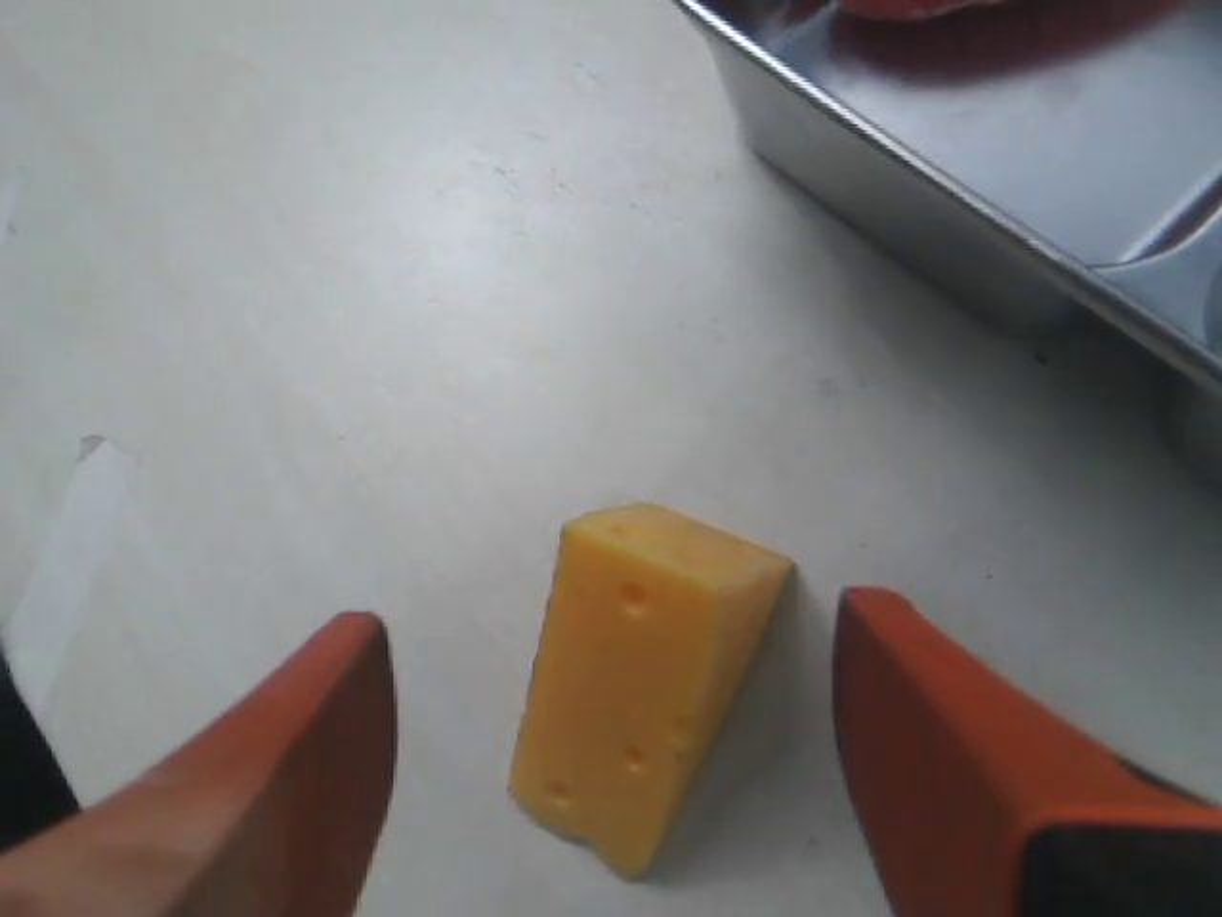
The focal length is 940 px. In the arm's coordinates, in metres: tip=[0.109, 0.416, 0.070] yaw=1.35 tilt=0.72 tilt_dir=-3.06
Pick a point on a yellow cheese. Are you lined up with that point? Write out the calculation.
Yellow cheese: at (640, 707)
Where the gripper would land if it went straight down: (671, 696)
Offset right in the picture ≈ -0.006 m
Offset up in the picture ≈ -0.001 m
Picture right, in the arm's axes = (cos(yaw), sin(yaw)) = (cos(1.35), sin(1.35)) = (0.219, 0.976)
Picture up, in the arm's axes = (-sin(yaw), cos(yaw)) = (-0.976, 0.219)
Move = offset right · picture right + offset up · picture up = -0.006 · (0.219, 0.976) + (-0.001) · (-0.976, 0.219) = (0.000, -0.006) m
New position = tip + move = (0.109, 0.416) + (0.000, -0.006) = (0.109, 0.410) m
Distance to move = √(0.000² + (-0.006)²) = 0.006 m
Lined up (within 0.02 m)? 0.006 < 0.02, so yes
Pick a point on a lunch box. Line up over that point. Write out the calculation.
Lunch box: at (917, 182)
Where the gripper would land if it went straight down: (671, 696)
Offset right in the picture ≈ 0.045 m
Offset up in the picture ≈ 0.083 m
Picture right, in the arm's axes = (cos(yaw), sin(yaw)) = (cos(1.35), sin(1.35)) = (0.219, 0.976)
Picture up, in the arm's axes = (-sin(yaw), cos(yaw)) = (-0.976, 0.219)
Move = offset right · picture right + offset up · picture up = 0.045 · (0.219, 0.976) + 0.083 · (-0.976, 0.219) = (-0.071, 0.062) m
New position = tip + move = (0.109, 0.416) + (-0.071, 0.062) = (0.038, 0.478) m
Distance to move = √((-0.071)² + 0.062²) = 0.094 m
Lined up to begin with (within 0.02 m)? 0.094 ≥ 0.02, so no
